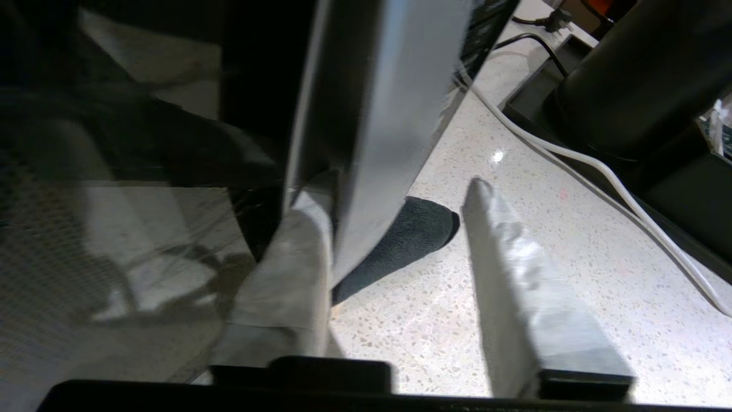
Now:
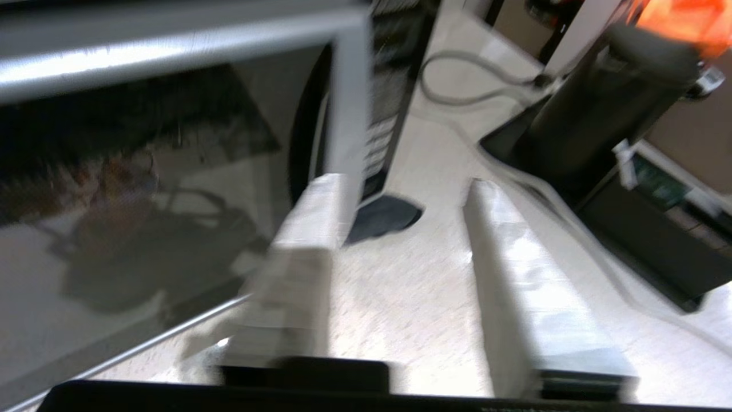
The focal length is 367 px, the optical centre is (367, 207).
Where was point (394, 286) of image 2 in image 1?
[444, 352]
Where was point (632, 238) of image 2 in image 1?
[717, 225]
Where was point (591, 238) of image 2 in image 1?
[661, 228]
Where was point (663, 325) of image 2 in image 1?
out of view
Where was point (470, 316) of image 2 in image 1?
hidden
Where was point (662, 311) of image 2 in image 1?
out of view
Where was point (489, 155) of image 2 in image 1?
[519, 124]
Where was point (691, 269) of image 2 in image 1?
out of view
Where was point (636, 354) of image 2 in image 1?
out of view
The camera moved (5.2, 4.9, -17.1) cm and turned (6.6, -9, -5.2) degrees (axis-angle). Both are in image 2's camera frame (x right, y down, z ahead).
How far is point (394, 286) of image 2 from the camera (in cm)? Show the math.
Match in image 1: (444, 352)
Lens distortion: small
Corrected for the turn = (444, 352) rotated by (-6.6, 9, 5.2) degrees = (496, 422)
Parallax in y = 422 − 286 = 136 px
Pixels from centre = 422 − 207 = 215 px
Depth = (focal length × move down − pixels from centre × move ahead) ÷ parallax = (367 × 4.9 − 215 × (-17.1)) ÷ 136 = (1798.3 − (-3676.5)) ÷ 136 = 5474.8 ÷ 136 = 40.3 cm
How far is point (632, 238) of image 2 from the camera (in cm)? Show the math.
Match in image 1: (717, 225)
Lens distortion: small
Corrected for the turn = (717, 225) rotated by (-6.6, 9, 5.2) degrees = (851, 317)
Parallax in x = 851 − 632 = 219 px
Pixels from centre = 851 − 367 = 484 px
Depth = (focal length × move right − pixels from centre × move ahead) ÷ parallax = (367 × 5.2 − 484 × (-17.1)) ÷ 219 = (1908.4 − (-8276.4)) ÷ 219 = 10184.8 ÷ 219 = 46.5 cm
